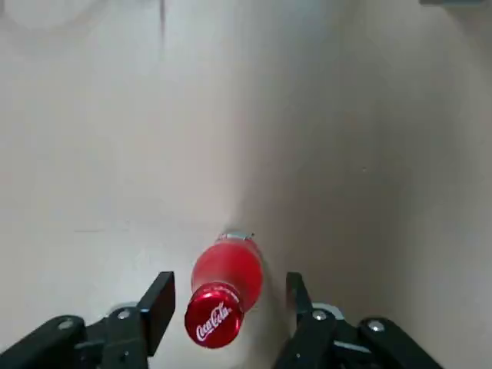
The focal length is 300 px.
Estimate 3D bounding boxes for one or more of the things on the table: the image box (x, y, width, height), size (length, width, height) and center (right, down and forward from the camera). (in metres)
- red Coca-Cola bottle: [184, 232, 78, 116]; [0.044, 0.037, 0.183]; [-0.008, 0.059, 0.229] m

